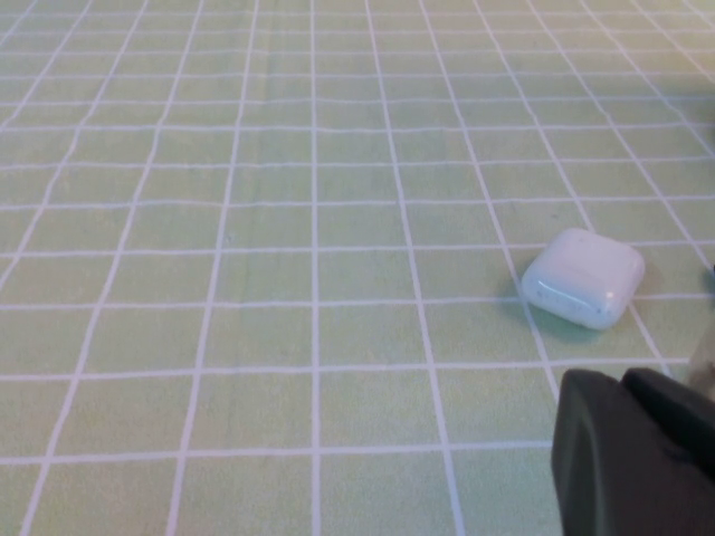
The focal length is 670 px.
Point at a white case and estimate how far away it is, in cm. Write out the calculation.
Location: (582, 277)
Edges: (538, 256), (632, 297)
Apparent size = √((632 − 538)² + (297 − 256)²) = 103 px
Real size ≈ 4.3 cm
Depth = focal length × real size / apparent size = 670 × 4.3 / 103 = 28.0 cm
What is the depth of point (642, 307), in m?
0.309
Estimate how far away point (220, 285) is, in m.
0.317
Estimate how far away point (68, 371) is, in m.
0.278
